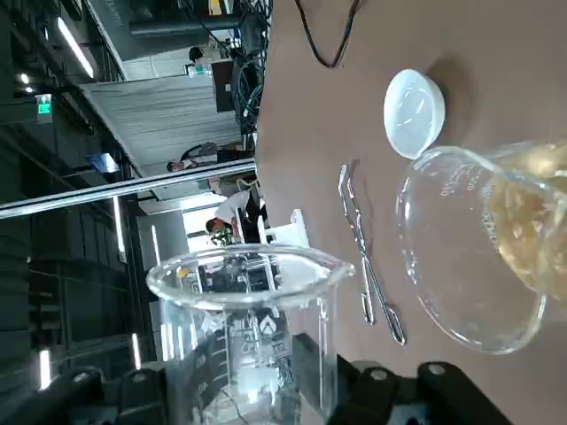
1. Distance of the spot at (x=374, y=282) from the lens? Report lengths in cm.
45.0
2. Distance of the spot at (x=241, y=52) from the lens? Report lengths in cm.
100.1
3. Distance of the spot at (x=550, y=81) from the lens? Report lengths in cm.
18.0
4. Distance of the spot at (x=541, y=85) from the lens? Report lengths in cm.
18.5
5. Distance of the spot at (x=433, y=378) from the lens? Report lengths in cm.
9.3
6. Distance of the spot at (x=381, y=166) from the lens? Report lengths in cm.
37.5
